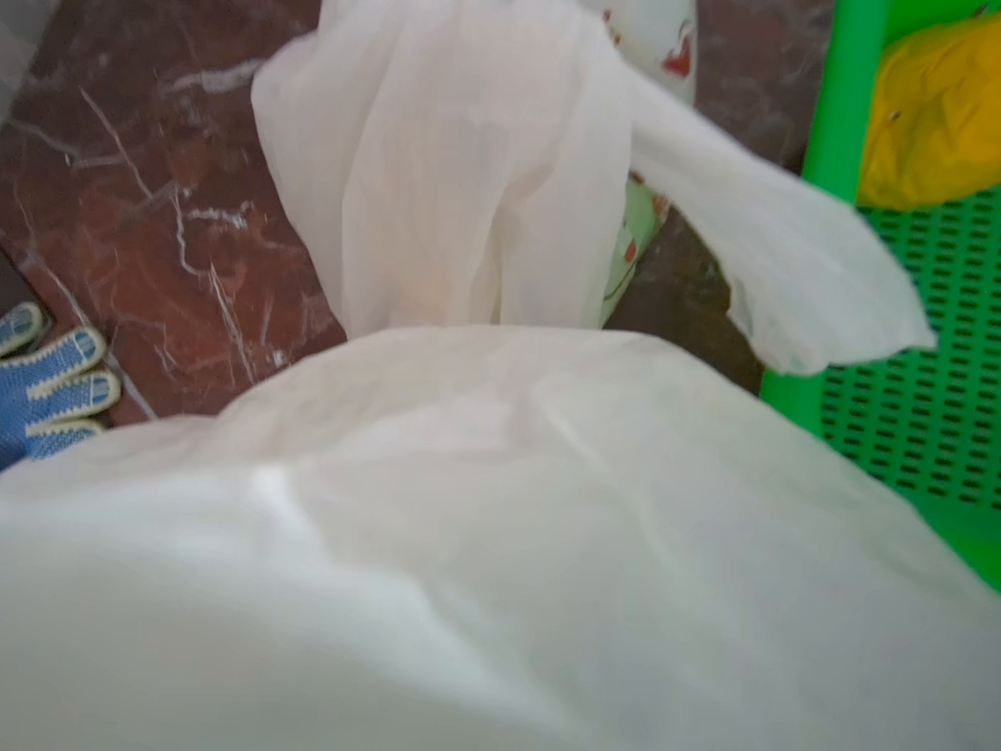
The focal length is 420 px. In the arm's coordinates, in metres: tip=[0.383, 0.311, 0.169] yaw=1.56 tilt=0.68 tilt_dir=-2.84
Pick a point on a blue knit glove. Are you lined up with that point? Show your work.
Blue knit glove: pixel (7, 397)
Where the gripper would land if lowered straight down: (510, 522)
Error right in the image ≈ -0.394 m
Error up in the image ≈ 0.074 m
Image right, in the arm's axes = (cos(yaw), sin(yaw)) = (cos(1.56), sin(1.56)) = (0.011, 1.000)
Image up, in the arm's axes = (-sin(yaw), cos(yaw)) = (-1.000, 0.011)
Move = error right × image right + error up × image up = -0.394 × (0.011, 1.000) + 0.074 × (-1.000, 0.011) = (-0.078, -0.393) m
Goal = tip + move = (0.383, 0.311) + (-0.078, -0.393) = (0.305, -0.082) m
Distance to move = √((-0.078)² + (-0.393)²) = 0.401 m
Lined up (within 0.02 m)? 0.401 ≥ 0.02, so no
